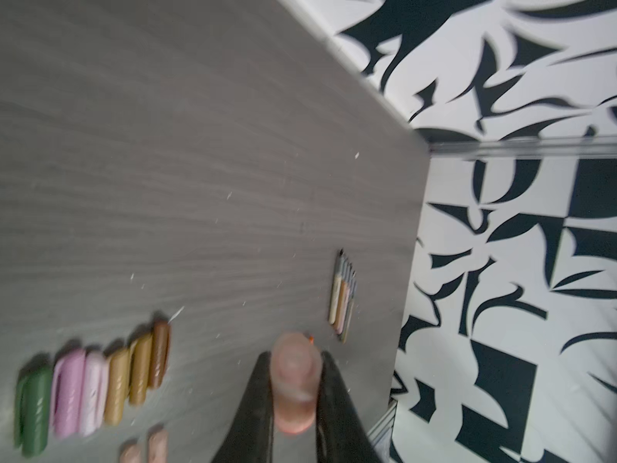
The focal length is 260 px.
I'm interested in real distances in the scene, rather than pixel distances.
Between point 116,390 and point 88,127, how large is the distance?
0.20 metres

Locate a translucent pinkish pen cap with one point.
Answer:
[294,384]

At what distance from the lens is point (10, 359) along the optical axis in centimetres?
16.3

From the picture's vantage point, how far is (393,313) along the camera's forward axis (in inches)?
28.09

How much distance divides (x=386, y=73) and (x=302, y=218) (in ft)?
1.00

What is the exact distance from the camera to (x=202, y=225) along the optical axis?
255 mm

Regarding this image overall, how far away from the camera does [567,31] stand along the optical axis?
34.2 centimetres

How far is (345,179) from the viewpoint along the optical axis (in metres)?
0.44

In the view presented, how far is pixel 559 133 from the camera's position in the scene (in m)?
0.60

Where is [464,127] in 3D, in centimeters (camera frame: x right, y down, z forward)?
(37.6, -23.8, 64.9)

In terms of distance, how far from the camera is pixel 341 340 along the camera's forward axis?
0.51 metres

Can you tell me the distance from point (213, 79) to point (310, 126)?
15.1 cm

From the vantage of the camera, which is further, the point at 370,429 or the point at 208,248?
the point at 370,429

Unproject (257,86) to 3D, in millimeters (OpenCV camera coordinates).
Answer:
(-57, -152, 279)

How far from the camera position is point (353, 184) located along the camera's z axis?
46.6 cm

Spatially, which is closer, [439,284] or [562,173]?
[562,173]

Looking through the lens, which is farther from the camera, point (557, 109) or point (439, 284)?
point (439, 284)

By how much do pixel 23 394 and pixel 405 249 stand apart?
27.95 inches
